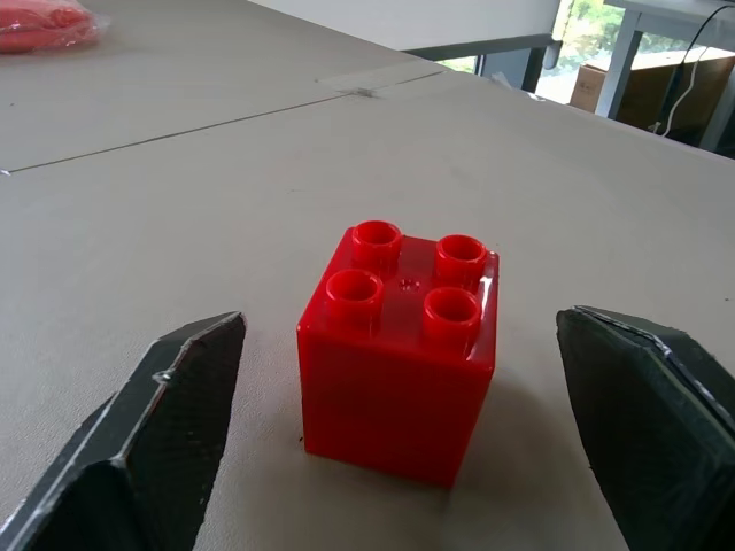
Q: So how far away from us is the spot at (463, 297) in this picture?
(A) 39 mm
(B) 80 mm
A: B
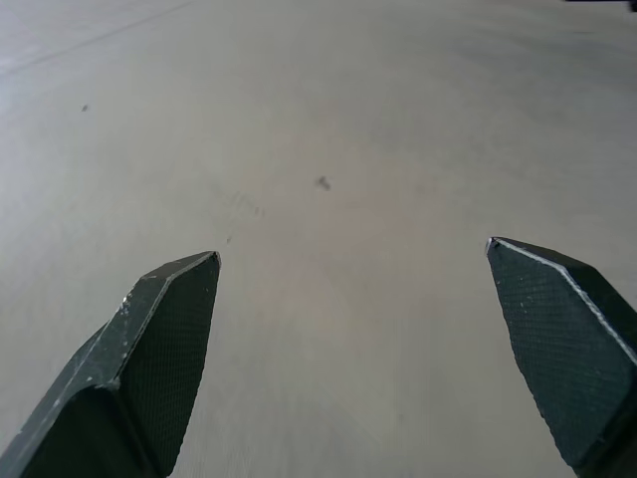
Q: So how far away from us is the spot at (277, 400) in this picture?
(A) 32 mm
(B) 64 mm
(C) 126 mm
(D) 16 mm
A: C
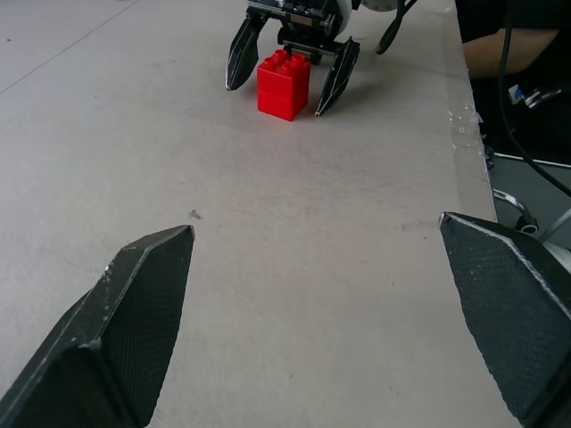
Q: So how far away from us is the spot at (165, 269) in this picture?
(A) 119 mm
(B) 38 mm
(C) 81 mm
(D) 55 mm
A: C
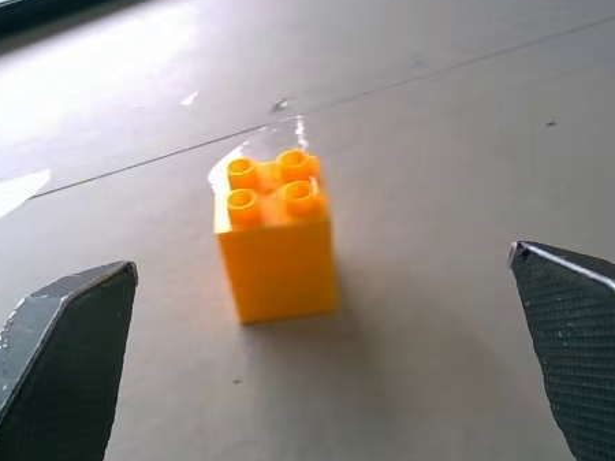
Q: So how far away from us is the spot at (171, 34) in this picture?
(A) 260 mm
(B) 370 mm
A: B
